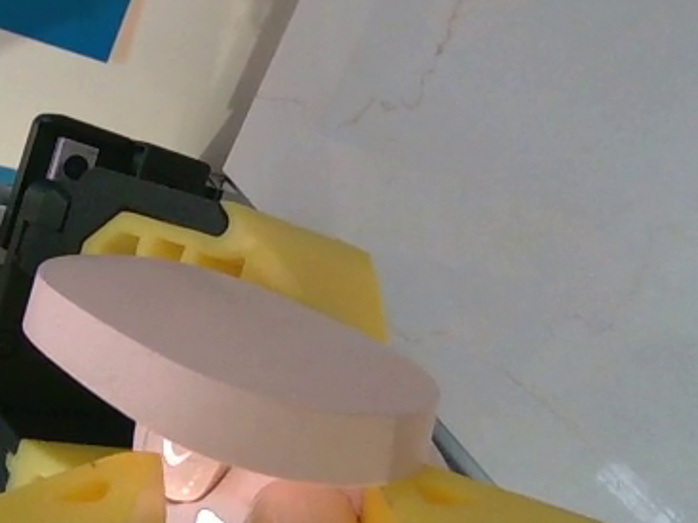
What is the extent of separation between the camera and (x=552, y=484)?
1.353ft

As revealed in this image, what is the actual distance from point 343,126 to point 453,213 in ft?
0.475

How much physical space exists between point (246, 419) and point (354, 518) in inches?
1.06

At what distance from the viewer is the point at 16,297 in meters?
0.159

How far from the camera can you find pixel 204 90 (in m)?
0.728

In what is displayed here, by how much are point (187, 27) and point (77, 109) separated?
5.11 inches

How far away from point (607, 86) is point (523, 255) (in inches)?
4.08

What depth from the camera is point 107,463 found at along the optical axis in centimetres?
8.4

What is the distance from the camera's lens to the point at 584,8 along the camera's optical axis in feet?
1.448

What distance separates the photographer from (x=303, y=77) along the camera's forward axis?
644 mm

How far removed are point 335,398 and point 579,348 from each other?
0.354 meters

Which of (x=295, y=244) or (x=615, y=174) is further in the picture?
(x=615, y=174)

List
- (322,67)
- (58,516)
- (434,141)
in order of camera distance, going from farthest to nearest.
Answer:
(322,67) → (434,141) → (58,516)

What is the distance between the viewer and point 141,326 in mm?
86

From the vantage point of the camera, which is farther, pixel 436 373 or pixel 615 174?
pixel 436 373

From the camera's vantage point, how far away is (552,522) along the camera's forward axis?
3.00 inches

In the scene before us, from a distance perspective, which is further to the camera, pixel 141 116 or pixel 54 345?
pixel 141 116

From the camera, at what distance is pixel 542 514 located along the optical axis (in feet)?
0.254

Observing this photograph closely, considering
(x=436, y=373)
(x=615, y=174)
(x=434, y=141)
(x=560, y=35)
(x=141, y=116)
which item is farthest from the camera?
(x=141, y=116)

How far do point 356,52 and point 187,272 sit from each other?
51.0cm

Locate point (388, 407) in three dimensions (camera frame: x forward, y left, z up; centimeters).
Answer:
(8.3, -0.4, -1.6)

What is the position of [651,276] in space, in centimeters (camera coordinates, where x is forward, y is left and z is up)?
(39.0, -14.8, -0.7)

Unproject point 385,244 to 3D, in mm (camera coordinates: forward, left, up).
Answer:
(535, -24, 13)
